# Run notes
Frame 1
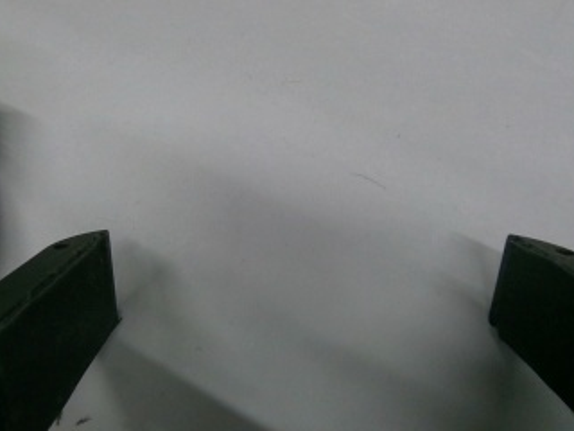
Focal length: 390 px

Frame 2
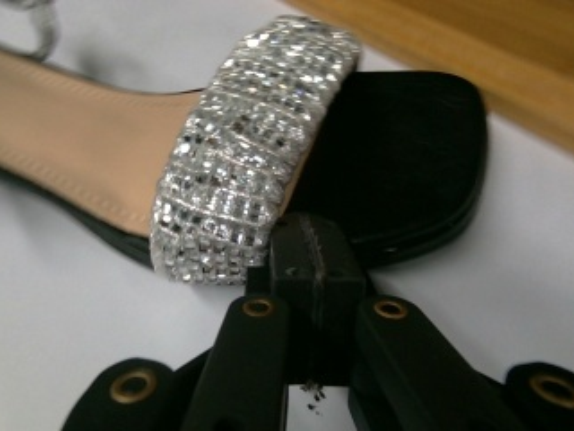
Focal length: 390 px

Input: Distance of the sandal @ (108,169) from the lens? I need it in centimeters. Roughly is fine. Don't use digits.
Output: Fourteen centimetres.
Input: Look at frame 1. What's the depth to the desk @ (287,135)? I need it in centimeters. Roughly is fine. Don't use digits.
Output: Thirteen centimetres.
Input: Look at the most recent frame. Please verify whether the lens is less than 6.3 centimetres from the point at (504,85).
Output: No.
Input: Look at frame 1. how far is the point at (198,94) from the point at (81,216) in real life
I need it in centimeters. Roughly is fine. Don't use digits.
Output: Six centimetres.
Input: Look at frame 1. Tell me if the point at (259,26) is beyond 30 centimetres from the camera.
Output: No.
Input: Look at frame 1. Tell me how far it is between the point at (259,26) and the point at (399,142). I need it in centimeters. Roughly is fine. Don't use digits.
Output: Seven centimetres.
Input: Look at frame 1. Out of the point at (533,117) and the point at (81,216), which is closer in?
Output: The point at (81,216).
